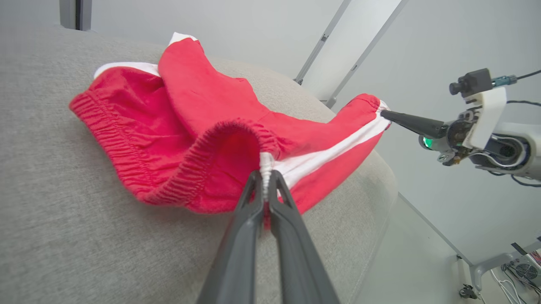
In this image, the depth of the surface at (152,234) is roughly 14 cm.
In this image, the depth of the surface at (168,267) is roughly 14 cm.
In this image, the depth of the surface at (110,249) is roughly 12 cm.
